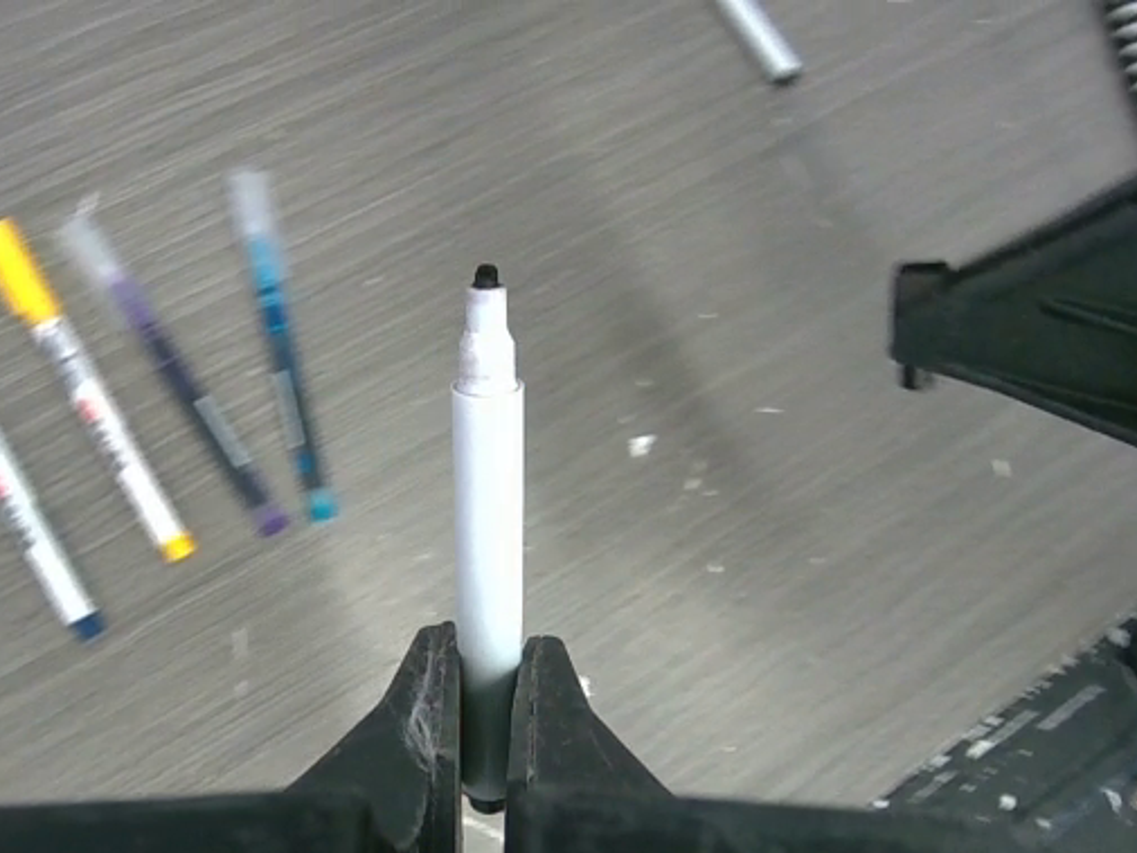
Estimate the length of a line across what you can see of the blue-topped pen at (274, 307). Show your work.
Actual span ≈ 14.3 cm
Edge pixels: (244, 168), (322, 520)
Span in the image = √((322 - 244)² + (520 - 168)²) = 361 px
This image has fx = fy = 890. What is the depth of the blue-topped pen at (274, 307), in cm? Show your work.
Depth = focal length × actual span / span in the image = 890 × 14.3 / 361 = 35.3 cm
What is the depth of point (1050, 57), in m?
0.44
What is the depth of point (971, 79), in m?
0.43
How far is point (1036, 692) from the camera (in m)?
0.41
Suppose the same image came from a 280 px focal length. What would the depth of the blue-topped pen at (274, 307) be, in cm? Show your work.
Depth = focal length × actual span / span in the image = 280 × 14.3 / 361 = 11.1 cm
